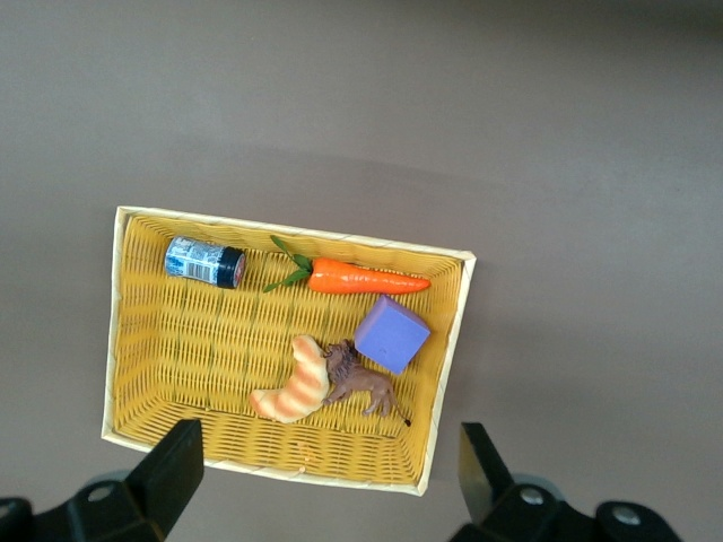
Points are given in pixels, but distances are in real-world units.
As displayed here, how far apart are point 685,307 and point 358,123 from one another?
0.462 meters

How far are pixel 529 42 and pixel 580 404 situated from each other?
447 mm

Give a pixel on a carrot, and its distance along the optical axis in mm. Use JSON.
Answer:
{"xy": [367, 277], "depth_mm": 508}

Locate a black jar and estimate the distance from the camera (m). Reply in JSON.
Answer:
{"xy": [205, 260], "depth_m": 0.484}

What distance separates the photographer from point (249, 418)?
1.833 feet

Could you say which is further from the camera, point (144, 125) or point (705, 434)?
point (705, 434)

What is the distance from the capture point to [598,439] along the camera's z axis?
1.848ft

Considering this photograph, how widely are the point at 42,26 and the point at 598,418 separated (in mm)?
825

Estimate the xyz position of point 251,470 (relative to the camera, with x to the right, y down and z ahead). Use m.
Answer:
(-0.131, 0.229, 0.503)

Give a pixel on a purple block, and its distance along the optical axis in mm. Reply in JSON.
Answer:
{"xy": [392, 334], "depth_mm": 482}

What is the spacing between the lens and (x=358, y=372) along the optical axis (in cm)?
52.5

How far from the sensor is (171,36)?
0.501 metres

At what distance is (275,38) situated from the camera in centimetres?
50.1

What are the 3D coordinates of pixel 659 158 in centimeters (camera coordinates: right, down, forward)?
(35.0, -13.6, 51.4)

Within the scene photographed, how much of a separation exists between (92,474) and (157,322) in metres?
0.236

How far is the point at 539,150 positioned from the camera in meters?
0.514

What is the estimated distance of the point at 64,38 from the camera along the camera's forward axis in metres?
0.503

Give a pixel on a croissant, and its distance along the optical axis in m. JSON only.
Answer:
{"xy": [293, 382], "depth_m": 0.529}

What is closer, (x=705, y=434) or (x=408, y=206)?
(x=408, y=206)

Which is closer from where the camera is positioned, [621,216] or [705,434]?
[621,216]

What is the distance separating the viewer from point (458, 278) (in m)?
0.482
